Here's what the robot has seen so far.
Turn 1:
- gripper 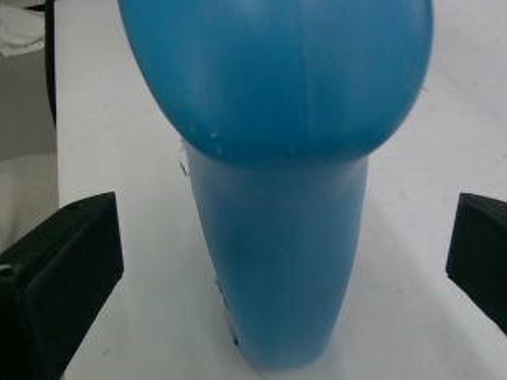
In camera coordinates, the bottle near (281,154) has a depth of five centimetres.
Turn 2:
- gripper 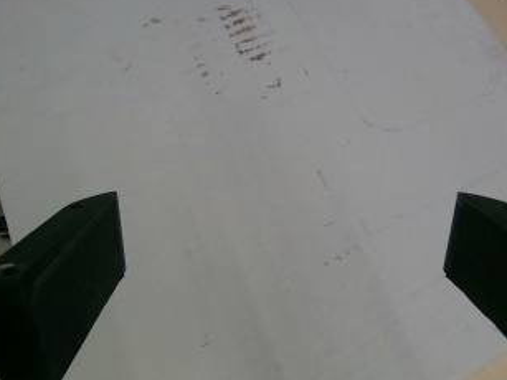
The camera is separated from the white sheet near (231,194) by twenty-nine centimetres.
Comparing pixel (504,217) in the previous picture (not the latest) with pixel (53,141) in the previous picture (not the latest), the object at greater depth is pixel (53,141) in the previous picture (not the latest).
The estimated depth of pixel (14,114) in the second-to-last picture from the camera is one hundred thirty-four centimetres.
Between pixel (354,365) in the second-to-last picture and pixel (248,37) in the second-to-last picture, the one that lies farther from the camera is pixel (354,365) in the second-to-last picture.
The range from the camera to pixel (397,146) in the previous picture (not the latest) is twenty-four centimetres.
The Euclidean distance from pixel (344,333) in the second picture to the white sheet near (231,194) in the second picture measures fourteen centimetres.
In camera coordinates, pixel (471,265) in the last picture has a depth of nine centimetres.
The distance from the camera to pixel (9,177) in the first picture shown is forty-one centimetres.
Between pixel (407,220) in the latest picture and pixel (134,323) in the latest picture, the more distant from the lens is pixel (407,220) in the latest picture.
